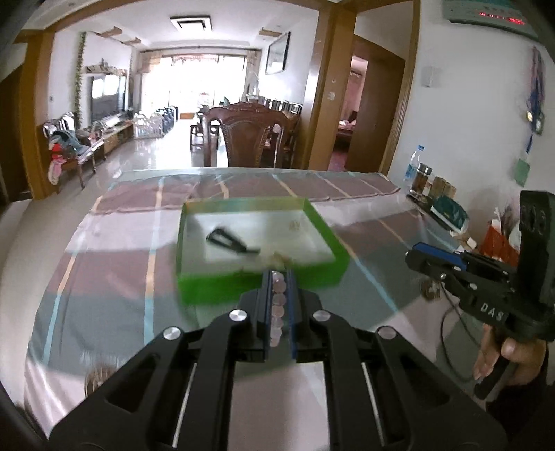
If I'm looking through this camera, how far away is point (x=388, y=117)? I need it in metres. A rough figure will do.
About 2.58 m from the camera.
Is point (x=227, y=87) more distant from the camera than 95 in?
yes
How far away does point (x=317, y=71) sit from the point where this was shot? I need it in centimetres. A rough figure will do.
Roughly 190 cm.
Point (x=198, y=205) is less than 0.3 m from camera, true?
no
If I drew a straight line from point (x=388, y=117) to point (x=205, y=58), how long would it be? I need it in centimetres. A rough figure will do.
I get 475 cm.
